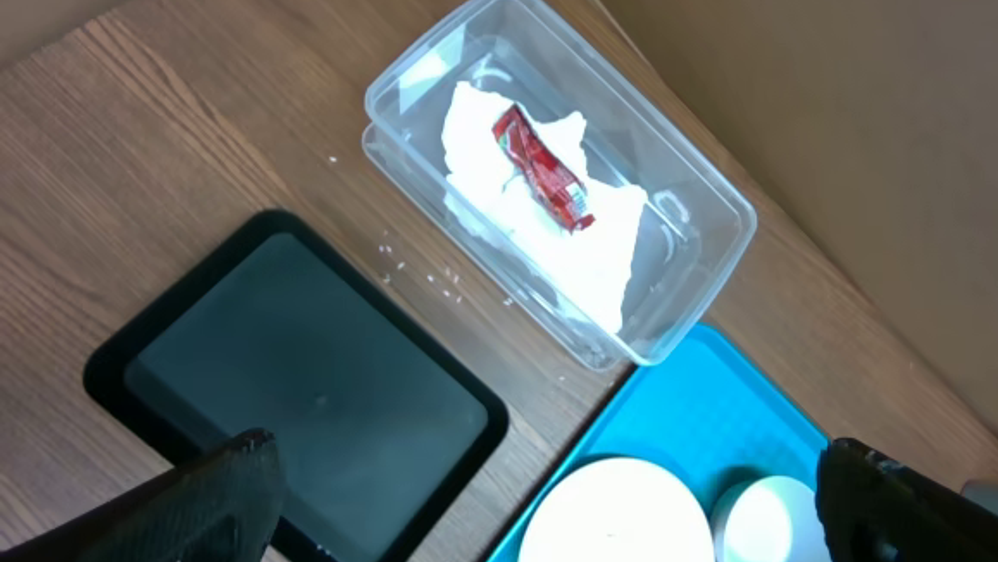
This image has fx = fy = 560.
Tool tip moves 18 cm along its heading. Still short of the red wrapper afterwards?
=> yes
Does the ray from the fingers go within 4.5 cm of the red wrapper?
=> no
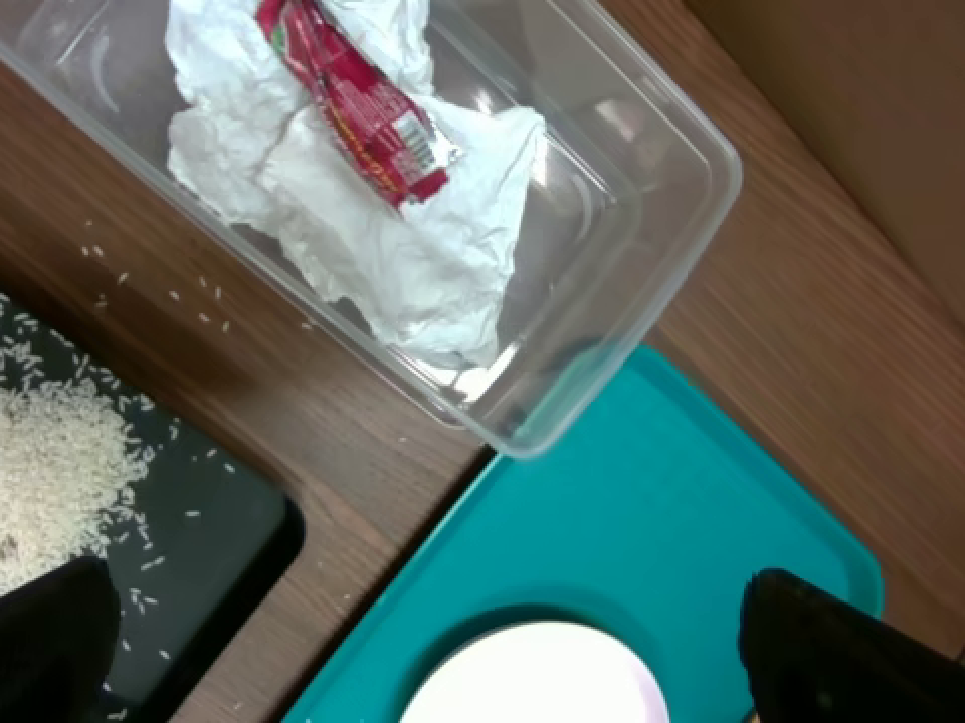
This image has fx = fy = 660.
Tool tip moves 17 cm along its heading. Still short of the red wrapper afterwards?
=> yes
